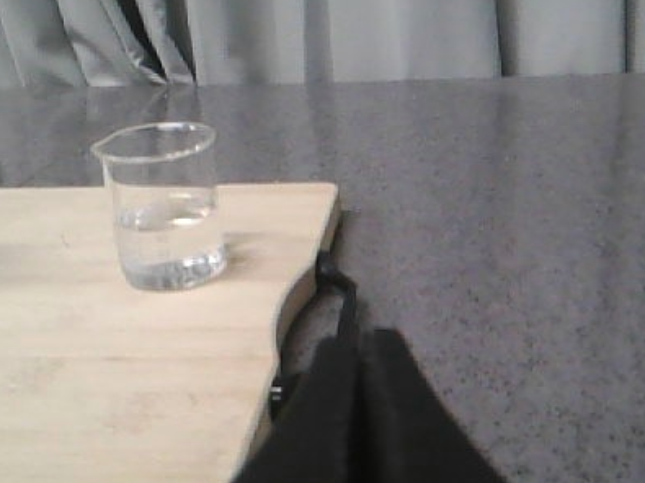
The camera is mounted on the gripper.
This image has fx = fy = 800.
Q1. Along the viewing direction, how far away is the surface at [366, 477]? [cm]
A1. 9.9 cm

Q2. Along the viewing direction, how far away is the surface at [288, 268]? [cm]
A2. 34.6 cm

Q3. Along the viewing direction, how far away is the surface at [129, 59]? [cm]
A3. 76.6 cm

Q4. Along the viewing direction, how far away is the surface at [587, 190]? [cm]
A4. 44.9 cm

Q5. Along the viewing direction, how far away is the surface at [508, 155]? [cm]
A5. 51.3 cm

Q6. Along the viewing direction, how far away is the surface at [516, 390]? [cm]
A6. 28.2 cm

